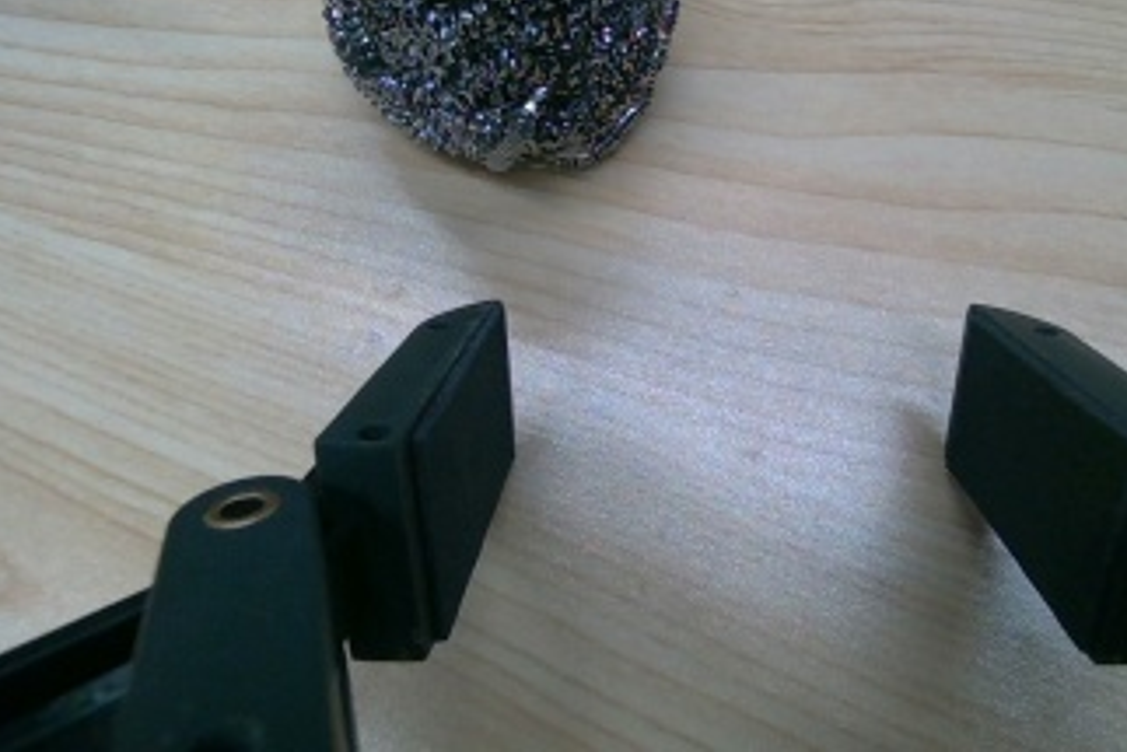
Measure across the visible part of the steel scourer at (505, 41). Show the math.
Actual span ≈ 5.5 cm
Endpoints: (330, 41), (670, 41)
Span in pixels = 670 - 330 = 340 px
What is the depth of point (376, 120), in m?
0.14
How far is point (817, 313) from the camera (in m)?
0.12
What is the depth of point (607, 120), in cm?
12.3
